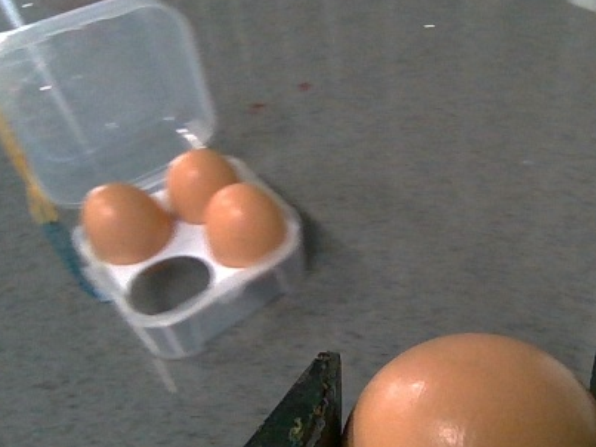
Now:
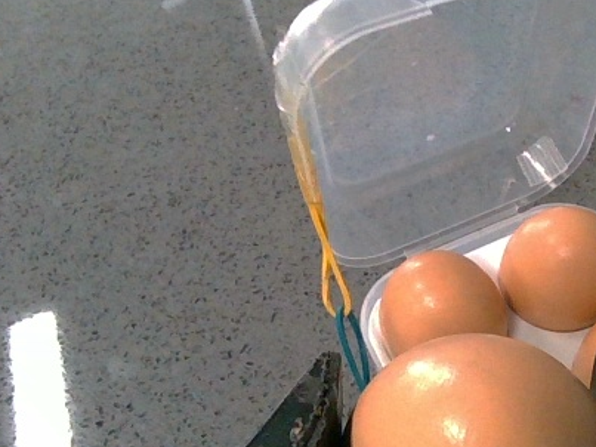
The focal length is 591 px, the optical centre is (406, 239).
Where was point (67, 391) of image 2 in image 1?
out of view
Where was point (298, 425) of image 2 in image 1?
on the gripper
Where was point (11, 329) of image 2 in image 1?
out of view
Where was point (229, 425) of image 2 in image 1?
out of view
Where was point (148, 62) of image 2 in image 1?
out of view
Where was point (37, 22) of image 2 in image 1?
out of view
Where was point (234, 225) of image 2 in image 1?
out of view
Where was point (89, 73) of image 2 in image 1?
out of view
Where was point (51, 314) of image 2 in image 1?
out of view
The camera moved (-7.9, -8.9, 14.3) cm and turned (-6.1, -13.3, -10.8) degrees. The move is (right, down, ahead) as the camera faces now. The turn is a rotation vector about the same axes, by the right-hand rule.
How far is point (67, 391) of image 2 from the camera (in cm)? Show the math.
Same point in image 1: out of view, so can't triangulate
Estimated depth: about 23.4 cm
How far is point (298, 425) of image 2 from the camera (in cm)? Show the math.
Same point in image 1: it moves with the camera, so can't triangulate
Estimated depth: about 8.0 cm
